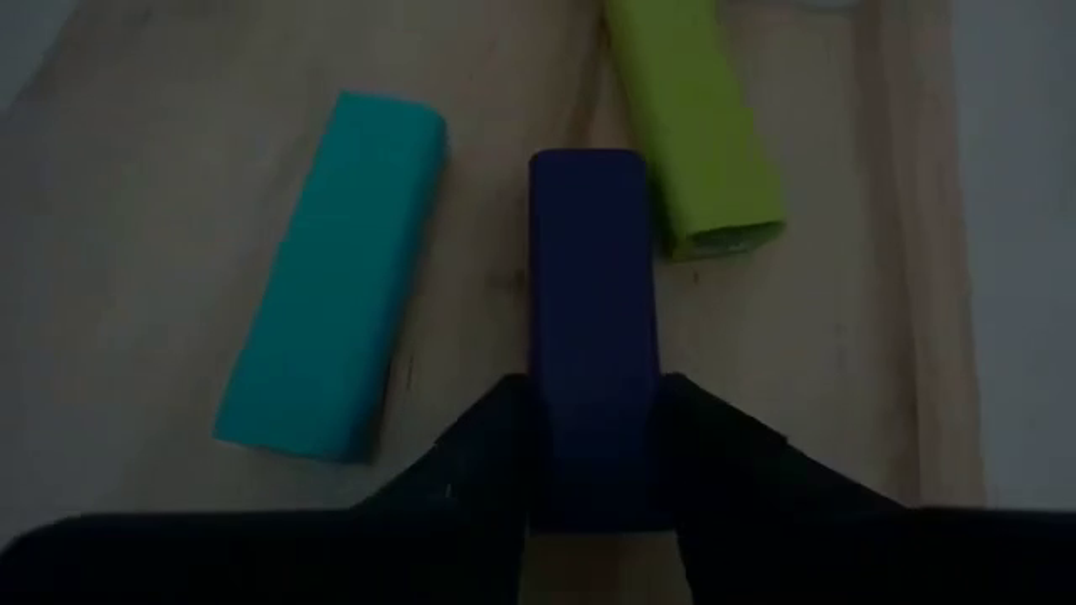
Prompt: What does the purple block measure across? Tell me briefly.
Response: The purple block has a width of 2.2 centimetres.

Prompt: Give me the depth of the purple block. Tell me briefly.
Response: The purple block lies at roughly 9.8 centimetres from the camera.

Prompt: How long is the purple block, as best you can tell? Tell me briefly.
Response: The object referred to as the purple block is roughly 7.0 centimetres long.

